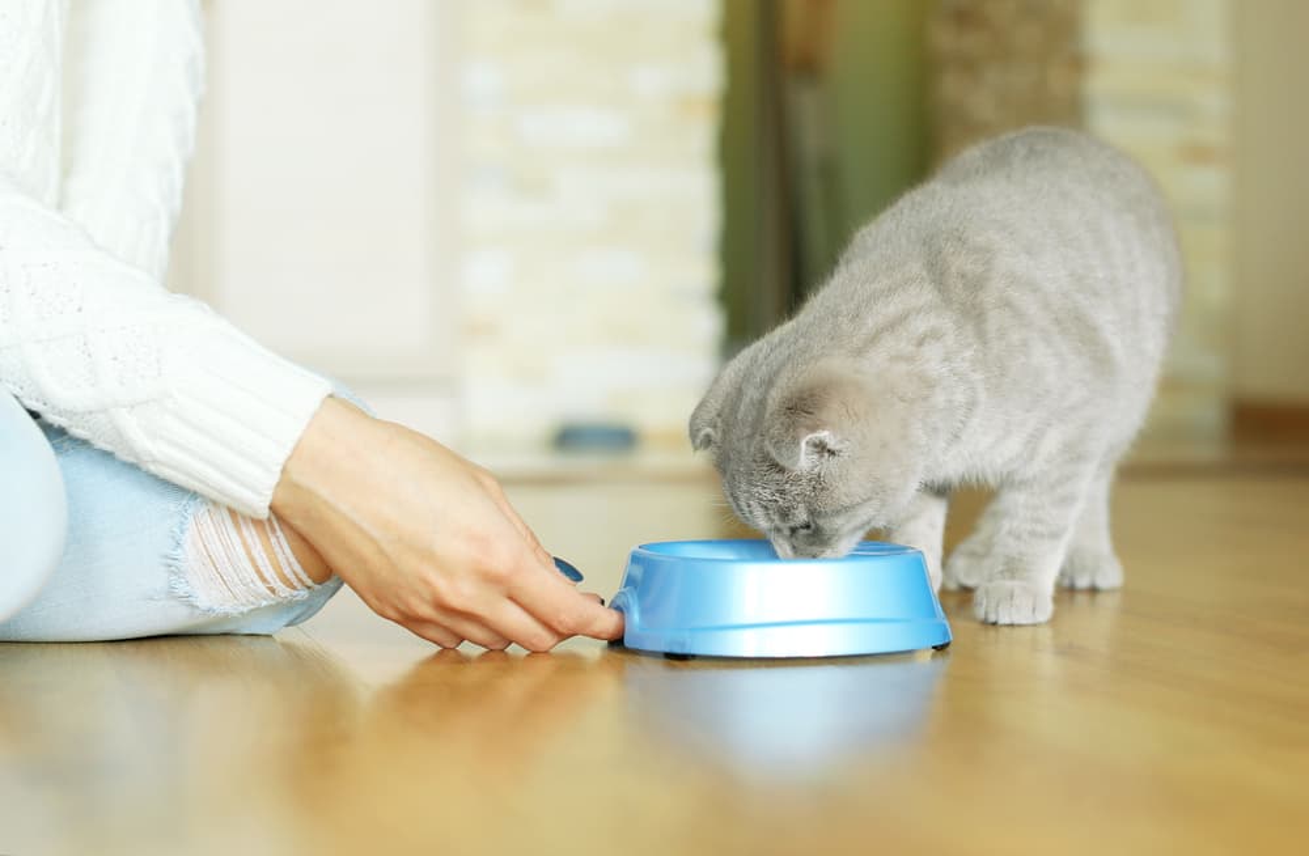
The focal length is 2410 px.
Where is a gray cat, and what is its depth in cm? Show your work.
Pixel: (965, 372)
Opposite edges: (784, 556), (1153, 187)
Apparent size = √((1153 − 784)² + (556 − 187)²) = 522 px
True size ≈ 25.0 cm
Distance from the camera = focal length × true size / apparent size = 2410 × 25.0 / 522 = 115.4 cm
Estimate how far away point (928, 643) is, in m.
1.043
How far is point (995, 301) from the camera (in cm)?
114.0
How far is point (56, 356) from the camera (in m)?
0.962
